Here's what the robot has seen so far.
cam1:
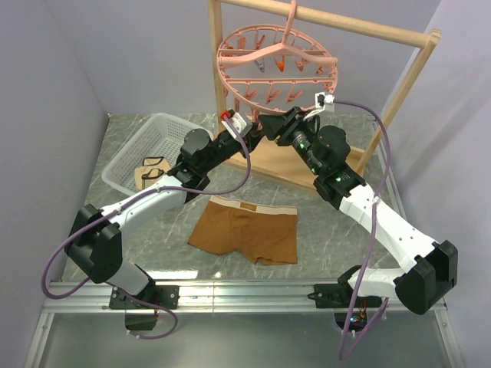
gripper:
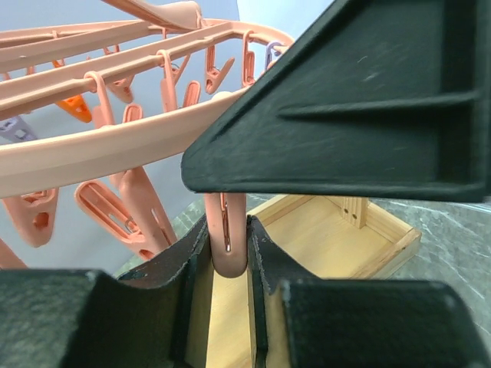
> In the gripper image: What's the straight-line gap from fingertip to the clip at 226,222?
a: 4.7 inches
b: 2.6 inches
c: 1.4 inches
c: 1.4 inches
